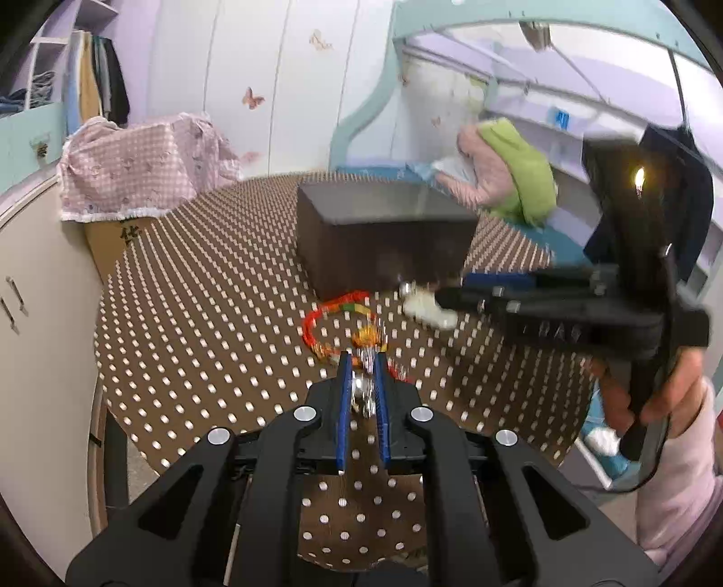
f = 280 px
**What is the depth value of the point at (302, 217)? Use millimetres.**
228 mm

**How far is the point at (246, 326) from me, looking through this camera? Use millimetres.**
180 mm

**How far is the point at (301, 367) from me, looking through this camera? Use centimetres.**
16.1 cm

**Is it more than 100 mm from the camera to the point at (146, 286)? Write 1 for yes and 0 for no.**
1

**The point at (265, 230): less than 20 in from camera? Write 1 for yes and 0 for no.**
1

